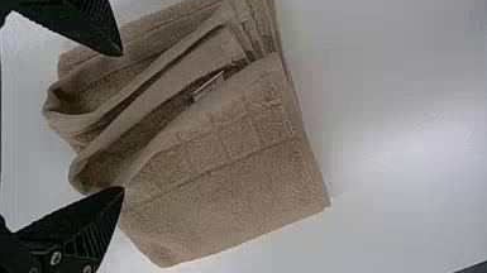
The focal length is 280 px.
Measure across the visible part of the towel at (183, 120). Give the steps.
Real size ≈ 21.4 cm
Opposite edges: (143, 18), (233, 245)
Apparent size = √((233 - 143)² + (245 - 18)²) = 244 px
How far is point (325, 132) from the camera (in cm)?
26.6
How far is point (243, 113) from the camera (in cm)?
22.3
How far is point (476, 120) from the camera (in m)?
0.278
